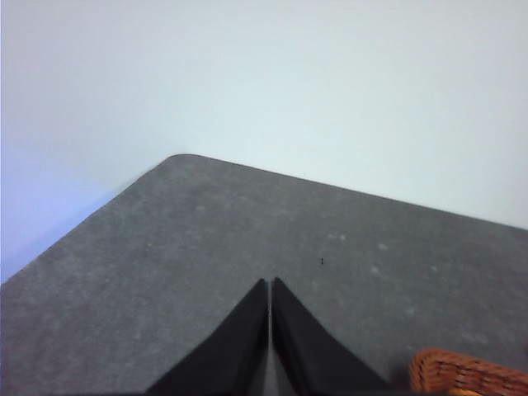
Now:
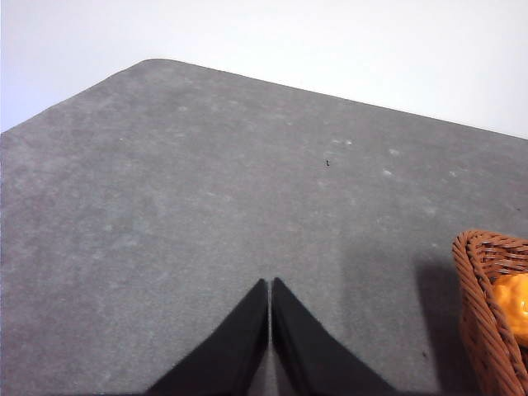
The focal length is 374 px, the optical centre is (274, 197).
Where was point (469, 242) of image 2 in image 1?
[422, 361]
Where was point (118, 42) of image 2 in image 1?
[147, 139]
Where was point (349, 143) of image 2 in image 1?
[343, 238]
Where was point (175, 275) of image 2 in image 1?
hidden
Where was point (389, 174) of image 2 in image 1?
[376, 271]
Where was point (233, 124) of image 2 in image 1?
[243, 223]
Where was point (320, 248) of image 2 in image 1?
hidden
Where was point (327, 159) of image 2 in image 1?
[322, 257]
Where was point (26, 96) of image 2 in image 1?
[65, 180]
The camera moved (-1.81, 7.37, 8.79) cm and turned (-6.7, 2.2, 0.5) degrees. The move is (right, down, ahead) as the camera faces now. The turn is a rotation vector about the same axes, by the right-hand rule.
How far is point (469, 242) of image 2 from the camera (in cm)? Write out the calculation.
Match in image 1: (422, 361)
Lens distortion: small
With the camera's turn undone = (422, 361) rotated by (6.7, -2.2, -0.5) degrees = (401, 308)
Parallax in x = 401 − 469 = -68 px
Pixels from centre = 401 − 274 = 127 px
Depth = (focal length × move right − pixels from centre × move ahead) ÷ parallax = (374 × (-1.81) − 127 × 8.79) ÷ (-68) = (-676.94 − 1116.33) ÷ (-68) = -1793.27 ÷ (-68) = 26.4 cm
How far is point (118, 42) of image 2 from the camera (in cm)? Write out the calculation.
Match in image 1: (147, 139)
Lens distortion: small
With the camera's turn undone = (147, 139) rotated by (6.7, -2.2, -0.5) degrees = (127, 93)
Parallax in y = 93 − 42 = 51 px
Pixels from centre = 93 − 197 = -104 px
Depth = (focal length × move down − pixels from centre × move ahead) ÷ parallax = (374 × 7.37 − (-104) × 8.79) ÷ 51 = (2756.38 − (-914.16)) ÷ 51 = 3670.54 ÷ 51 = 72.0 cm
